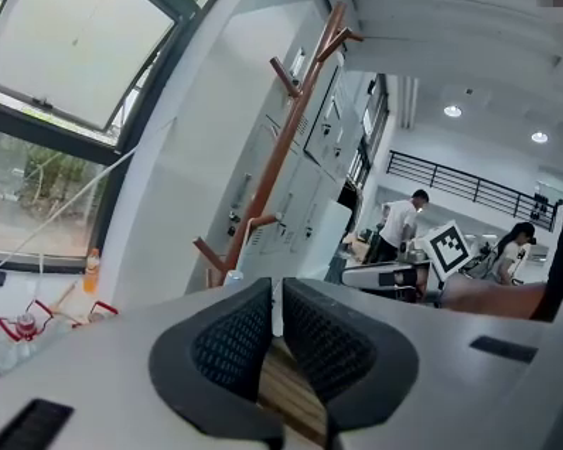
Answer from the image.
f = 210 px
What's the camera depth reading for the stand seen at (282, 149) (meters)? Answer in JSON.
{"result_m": 0.42}
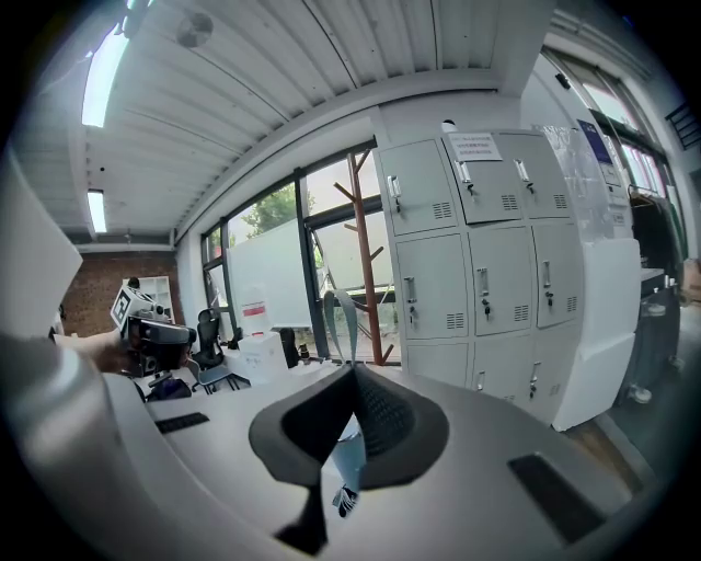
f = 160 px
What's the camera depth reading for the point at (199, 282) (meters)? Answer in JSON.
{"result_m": 2.69}
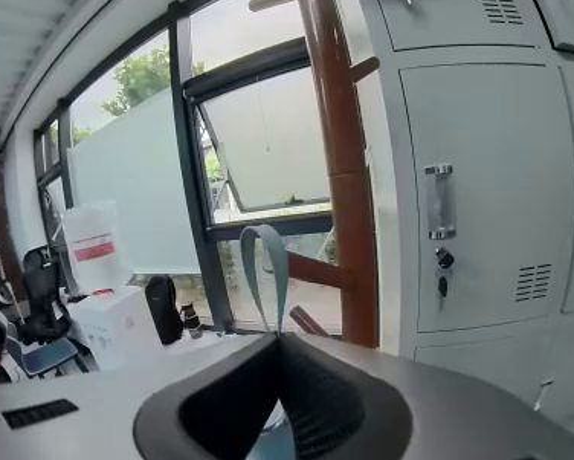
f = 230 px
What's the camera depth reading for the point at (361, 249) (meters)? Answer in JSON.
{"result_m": 0.19}
